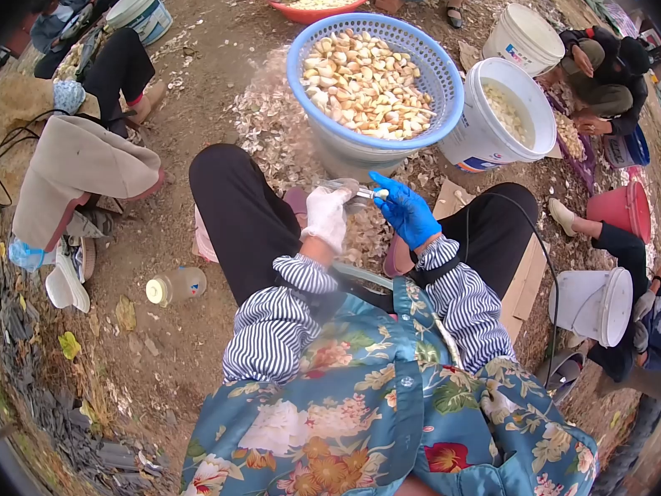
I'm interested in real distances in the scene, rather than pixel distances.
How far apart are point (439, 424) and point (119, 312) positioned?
3.705 ft

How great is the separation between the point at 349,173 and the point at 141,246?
0.811 meters

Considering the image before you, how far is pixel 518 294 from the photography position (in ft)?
2.685

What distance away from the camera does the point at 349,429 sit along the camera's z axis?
0.179 metres

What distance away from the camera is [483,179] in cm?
81.3

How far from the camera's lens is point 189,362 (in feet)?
2.618

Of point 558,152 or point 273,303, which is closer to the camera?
point 273,303

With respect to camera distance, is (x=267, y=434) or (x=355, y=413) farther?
(x=355, y=413)

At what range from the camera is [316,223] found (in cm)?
38.0

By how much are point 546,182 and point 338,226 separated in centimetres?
112.4

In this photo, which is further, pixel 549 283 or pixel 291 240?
pixel 549 283

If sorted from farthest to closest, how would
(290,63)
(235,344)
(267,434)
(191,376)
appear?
1. (191,376)
2. (290,63)
3. (235,344)
4. (267,434)

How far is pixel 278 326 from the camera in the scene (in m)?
0.342

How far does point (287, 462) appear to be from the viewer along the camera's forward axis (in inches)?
6.14

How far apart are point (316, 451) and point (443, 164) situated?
889mm

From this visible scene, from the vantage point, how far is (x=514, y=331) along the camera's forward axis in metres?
0.827

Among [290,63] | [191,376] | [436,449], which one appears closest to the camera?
[436,449]

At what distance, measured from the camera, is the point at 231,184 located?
0.380m

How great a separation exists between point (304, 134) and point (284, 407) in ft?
2.545

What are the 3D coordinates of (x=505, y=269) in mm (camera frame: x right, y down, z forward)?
(339, 38, 417)

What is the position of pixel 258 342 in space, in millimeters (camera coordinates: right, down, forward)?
(-98, 127, 323)

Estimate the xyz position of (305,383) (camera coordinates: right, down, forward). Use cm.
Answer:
(-2.6, 14.1, 24.1)

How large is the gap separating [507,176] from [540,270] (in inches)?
16.36
